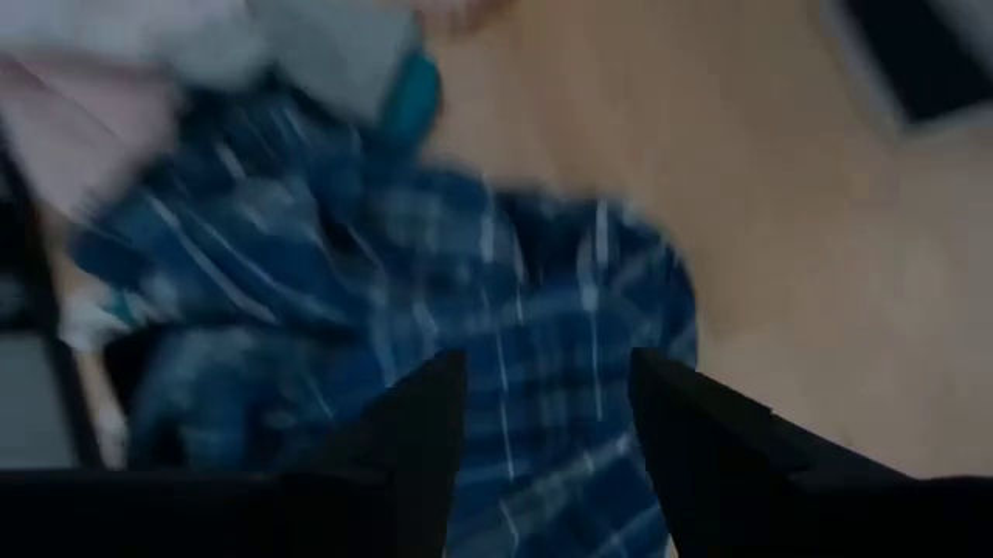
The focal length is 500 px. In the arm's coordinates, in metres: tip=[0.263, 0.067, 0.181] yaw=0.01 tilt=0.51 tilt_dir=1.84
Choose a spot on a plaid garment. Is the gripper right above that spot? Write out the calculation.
Plaid garment: pixel (360, 261)
Where the gripper would land: (561, 356)
Error right in the image ≈ -0.104 m
Error up in the image ≈ 0.049 m
Image right, in the arm's axes = (cos(yaw), sin(yaw)) = (cos(0.01), sin(0.01)) = (1.000, 0.010)
Image up, in the arm's axes = (-sin(yaw), cos(yaw)) = (-0.010, 1.000)
Move = error right × image right + error up × image up = -0.104 × (1.000, 0.010) + 0.049 × (-0.010, 1.000) = (-0.104, 0.048) m
Target = tip + move = (0.263, 0.067) + (-0.104, 0.048) = (0.159, 0.115) m
Distance to move = √((-0.104)² + 0.048²) = 0.115 m
Lined up (within 0.02 m)? 0.115 ≥ 0.02, so no
